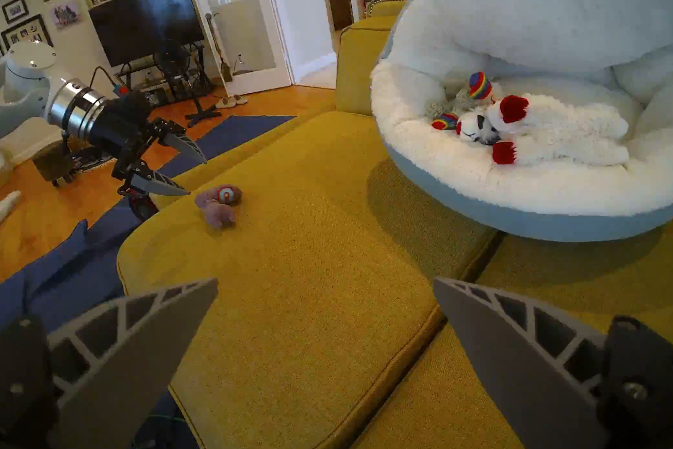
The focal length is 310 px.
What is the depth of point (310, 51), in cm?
368.1
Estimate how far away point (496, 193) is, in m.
0.334
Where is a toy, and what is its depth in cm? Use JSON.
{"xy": [214, 201], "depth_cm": 56.0}
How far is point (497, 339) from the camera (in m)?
0.072
